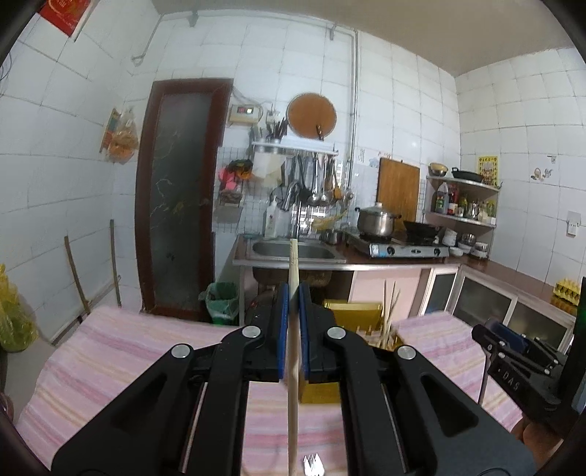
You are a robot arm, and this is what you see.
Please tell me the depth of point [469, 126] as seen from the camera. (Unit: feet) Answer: ~5.3 feet
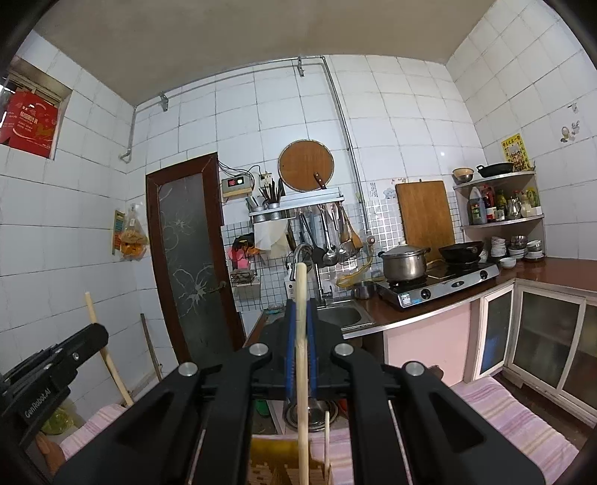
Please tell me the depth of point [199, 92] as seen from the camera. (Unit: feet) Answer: ~4.9 feet
